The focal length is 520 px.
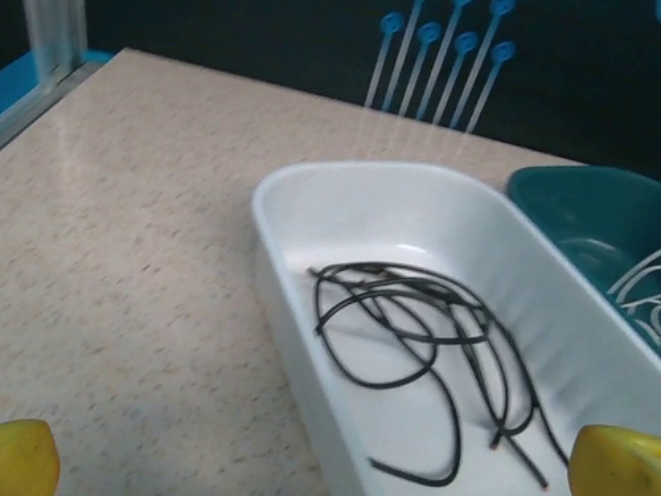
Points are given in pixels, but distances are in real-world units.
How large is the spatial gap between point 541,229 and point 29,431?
28.4 centimetres

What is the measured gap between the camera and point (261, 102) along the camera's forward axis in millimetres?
499

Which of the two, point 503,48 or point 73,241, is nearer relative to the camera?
point 73,241

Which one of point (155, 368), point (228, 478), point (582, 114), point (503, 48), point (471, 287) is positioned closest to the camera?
point (228, 478)

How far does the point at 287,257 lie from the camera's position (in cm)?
31.6

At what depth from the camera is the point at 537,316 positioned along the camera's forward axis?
0.295 metres

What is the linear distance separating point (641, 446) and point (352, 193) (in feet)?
0.809

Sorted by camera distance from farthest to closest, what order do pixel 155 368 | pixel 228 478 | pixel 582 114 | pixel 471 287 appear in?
pixel 582 114 > pixel 471 287 > pixel 155 368 > pixel 228 478

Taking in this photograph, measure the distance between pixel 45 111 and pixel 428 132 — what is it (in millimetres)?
354

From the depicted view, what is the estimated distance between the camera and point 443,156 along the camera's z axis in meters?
0.499

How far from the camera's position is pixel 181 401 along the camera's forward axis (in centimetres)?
23.8

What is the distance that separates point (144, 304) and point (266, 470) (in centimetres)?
11.4

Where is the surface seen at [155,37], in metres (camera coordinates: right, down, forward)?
(-0.178, -0.214, 0.519)

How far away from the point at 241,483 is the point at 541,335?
18.1 centimetres

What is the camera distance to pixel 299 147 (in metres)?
0.450

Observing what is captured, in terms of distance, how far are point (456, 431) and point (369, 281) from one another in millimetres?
106

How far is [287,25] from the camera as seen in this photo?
0.503m

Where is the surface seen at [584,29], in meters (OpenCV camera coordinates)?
(0.234, -0.201, 0.489)

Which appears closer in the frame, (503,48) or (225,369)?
(225,369)

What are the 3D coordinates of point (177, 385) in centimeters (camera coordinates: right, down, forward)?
(-7.4, 6.7, 24.4)

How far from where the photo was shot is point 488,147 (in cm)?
53.8

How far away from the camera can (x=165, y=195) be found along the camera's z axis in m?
0.356

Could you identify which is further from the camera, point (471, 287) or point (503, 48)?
point (503, 48)
